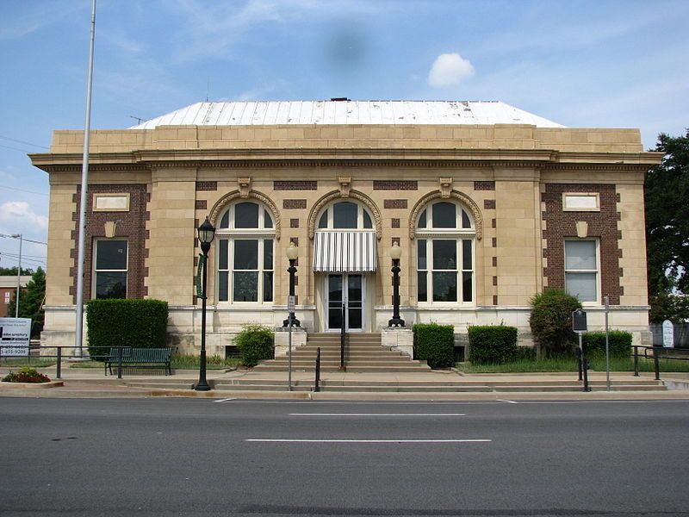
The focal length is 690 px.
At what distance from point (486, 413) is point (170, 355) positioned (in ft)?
38.7

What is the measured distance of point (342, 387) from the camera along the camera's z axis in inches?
784

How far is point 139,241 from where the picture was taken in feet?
89.4

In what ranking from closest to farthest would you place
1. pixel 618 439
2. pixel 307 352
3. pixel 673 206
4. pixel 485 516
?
1. pixel 485 516
2. pixel 618 439
3. pixel 307 352
4. pixel 673 206

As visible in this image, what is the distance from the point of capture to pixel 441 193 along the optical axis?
1057 inches

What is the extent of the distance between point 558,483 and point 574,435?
3703 mm

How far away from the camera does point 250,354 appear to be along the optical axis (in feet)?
82.2

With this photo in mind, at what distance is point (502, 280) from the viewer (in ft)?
86.4

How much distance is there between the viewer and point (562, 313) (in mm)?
25250

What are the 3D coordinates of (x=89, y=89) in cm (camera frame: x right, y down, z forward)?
(-974, -646, 2650)

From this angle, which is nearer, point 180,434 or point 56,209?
point 180,434

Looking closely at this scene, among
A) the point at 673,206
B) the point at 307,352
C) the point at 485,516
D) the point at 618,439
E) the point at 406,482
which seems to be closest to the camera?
the point at 485,516

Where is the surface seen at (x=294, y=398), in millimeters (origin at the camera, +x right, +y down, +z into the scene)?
(-1294, 3656, 18141)

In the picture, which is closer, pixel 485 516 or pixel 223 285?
pixel 485 516

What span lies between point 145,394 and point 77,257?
436 inches

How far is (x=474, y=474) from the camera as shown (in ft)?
27.6

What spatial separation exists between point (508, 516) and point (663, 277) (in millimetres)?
44808

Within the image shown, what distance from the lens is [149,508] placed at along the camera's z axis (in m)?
6.86

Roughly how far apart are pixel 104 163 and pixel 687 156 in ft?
121

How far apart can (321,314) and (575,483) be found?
19.3 metres

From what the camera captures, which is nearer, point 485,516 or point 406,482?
point 485,516

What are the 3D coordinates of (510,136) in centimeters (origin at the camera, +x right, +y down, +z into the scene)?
(643, -473, 2695)

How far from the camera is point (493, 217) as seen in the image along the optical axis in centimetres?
2681
